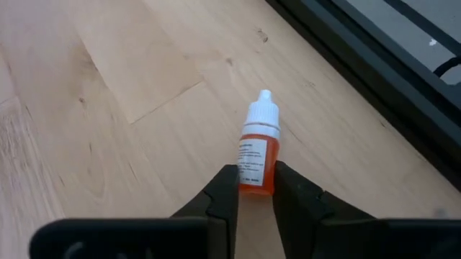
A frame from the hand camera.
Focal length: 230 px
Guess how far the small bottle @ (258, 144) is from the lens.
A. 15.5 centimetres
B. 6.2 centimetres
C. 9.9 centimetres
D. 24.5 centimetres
C. 9.9 centimetres
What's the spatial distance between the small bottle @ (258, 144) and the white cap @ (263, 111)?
1.8 centimetres
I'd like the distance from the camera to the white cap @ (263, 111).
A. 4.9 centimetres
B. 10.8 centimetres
B. 10.8 centimetres
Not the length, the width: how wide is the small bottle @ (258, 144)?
1.7 centimetres
